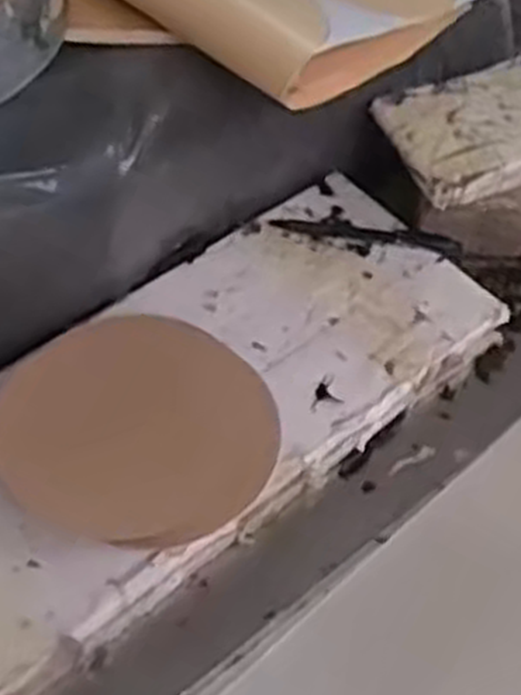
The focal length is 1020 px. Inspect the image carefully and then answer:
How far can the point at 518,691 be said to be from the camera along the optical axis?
536 millimetres

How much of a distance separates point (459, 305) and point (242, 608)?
0.248m

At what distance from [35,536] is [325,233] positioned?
0.948 feet

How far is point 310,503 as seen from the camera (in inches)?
24.42

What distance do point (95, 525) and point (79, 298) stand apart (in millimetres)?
167

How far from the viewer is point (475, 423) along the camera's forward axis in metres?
0.656

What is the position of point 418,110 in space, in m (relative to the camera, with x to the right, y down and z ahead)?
(0.113, -0.168, 0.715)

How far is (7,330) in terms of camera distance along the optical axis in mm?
659

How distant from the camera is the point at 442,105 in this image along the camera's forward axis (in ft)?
2.361

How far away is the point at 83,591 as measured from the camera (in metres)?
0.563

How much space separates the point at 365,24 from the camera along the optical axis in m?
0.648

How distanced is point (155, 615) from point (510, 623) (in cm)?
19.7

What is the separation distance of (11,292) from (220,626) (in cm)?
24.1

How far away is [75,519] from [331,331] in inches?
8.03

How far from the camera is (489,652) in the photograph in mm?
545

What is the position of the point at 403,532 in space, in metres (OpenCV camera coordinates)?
(0.083, 0.107, 0.587)

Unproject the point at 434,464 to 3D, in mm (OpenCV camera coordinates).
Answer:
(109, 74, 634)

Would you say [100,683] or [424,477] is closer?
[100,683]

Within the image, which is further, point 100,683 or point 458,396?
point 458,396

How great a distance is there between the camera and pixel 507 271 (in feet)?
2.414
